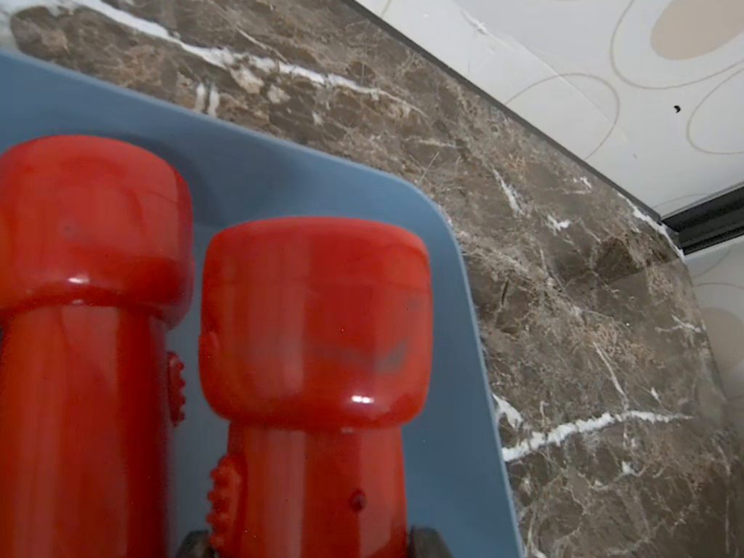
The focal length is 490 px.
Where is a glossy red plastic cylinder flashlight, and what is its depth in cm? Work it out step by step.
Position in the image: (316, 288)
Edge pixels: (216, 468), (402, 468)
Size in pixels = 402 - 216 = 186 px
Physical size ≈ 3.1 cm
Depth = focal length · physical size / size in pixels = 490 · 3.1 / 186 = 8.2 cm
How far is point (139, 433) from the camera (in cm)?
9.6
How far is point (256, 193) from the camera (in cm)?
15.2
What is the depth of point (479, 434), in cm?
15.1
